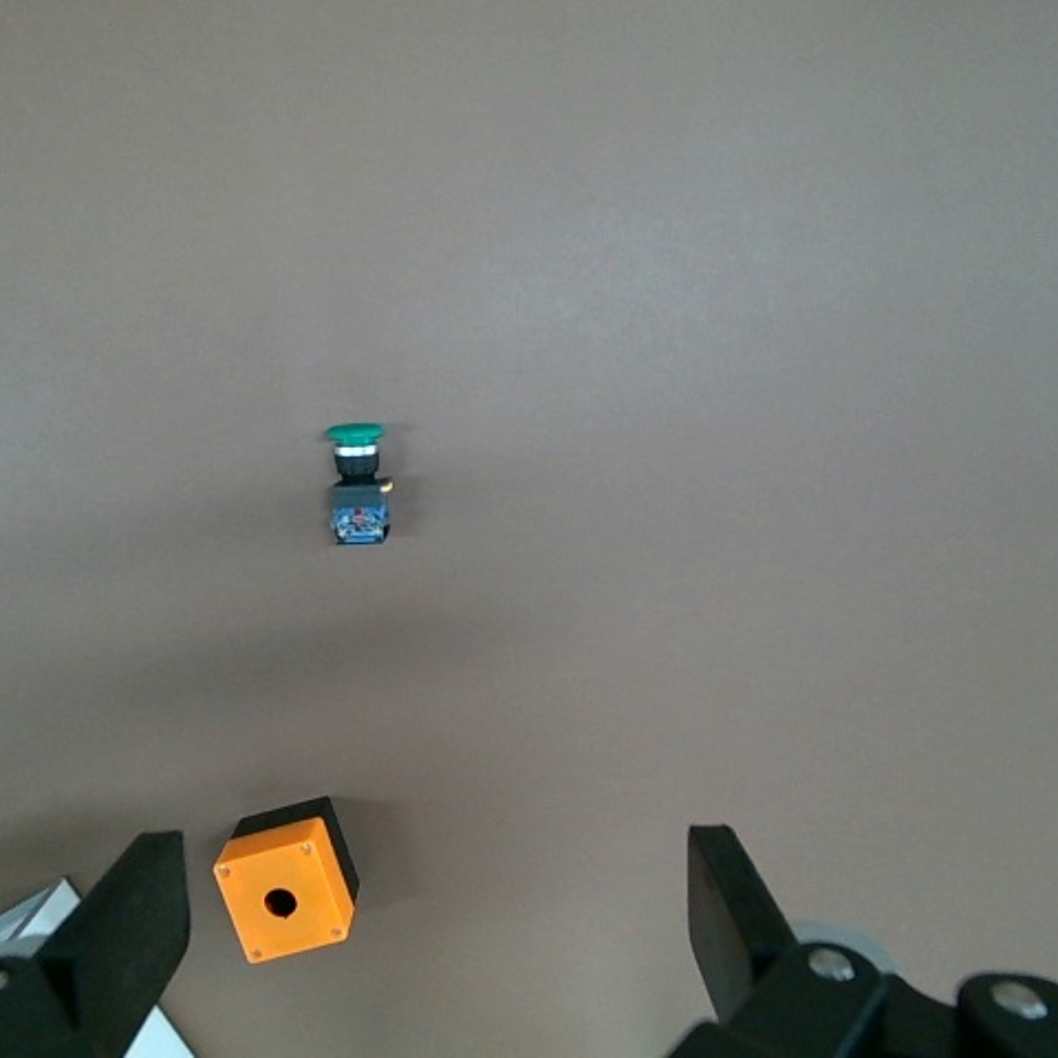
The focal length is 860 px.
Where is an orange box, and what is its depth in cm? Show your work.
Location: (283, 880)
Edge pixels: (267, 815), (306, 951)
Size in the image = √((306 − 267)² + (951 − 815)²) = 141 px
Real size ≈ 9.6 cm
Depth = focal length × real size ÷ size in the image = 860 × 9.6 ÷ 141 = 58.6 cm
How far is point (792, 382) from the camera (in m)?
0.58
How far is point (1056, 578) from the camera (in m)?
0.60
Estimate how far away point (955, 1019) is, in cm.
9.9
